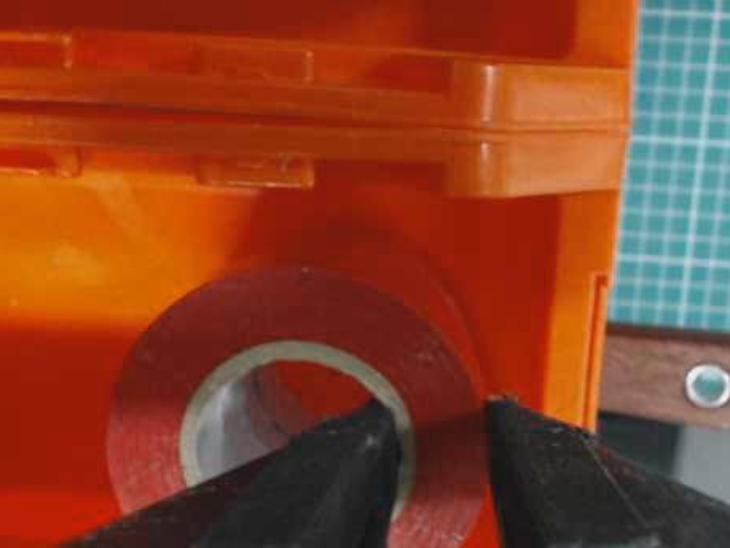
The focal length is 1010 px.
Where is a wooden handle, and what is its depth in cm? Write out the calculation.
Position in the image: (687, 375)
Endpoints: (684, 422), (693, 331)
Apparent size = √((693 - 684)² + (422 - 331)²) = 91 px
Real size ≈ 2.4 cm
Distance = focal length · real size / apparent size = 1010 · 2.4 / 91 = 26.6 cm
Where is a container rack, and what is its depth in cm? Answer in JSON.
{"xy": [338, 144], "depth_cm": 14.3}
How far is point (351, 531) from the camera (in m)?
0.123
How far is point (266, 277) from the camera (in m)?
0.148
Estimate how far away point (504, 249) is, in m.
0.204
